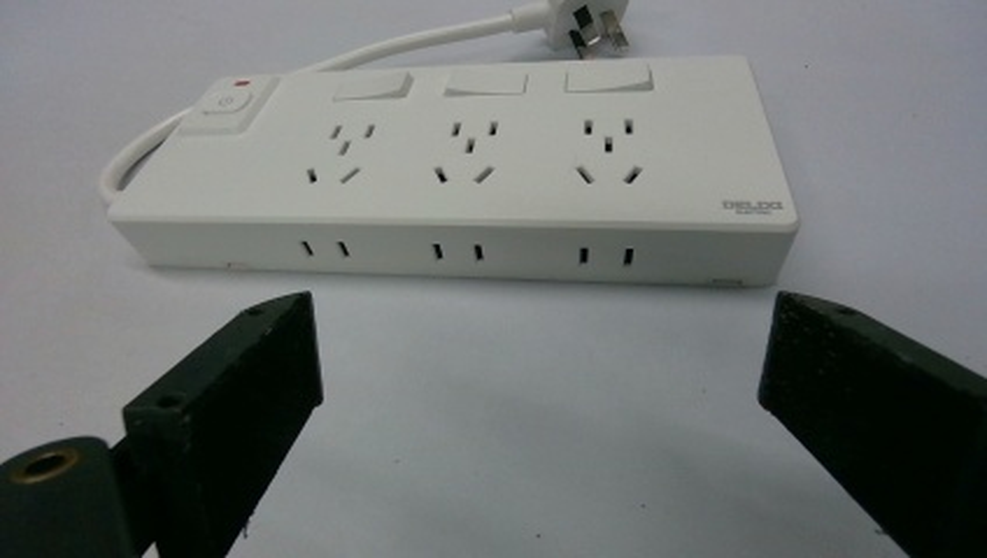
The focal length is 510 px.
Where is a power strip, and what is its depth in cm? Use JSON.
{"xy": [573, 170], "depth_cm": 15.2}
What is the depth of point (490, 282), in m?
0.161
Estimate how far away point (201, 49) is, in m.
0.290
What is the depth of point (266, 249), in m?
0.165
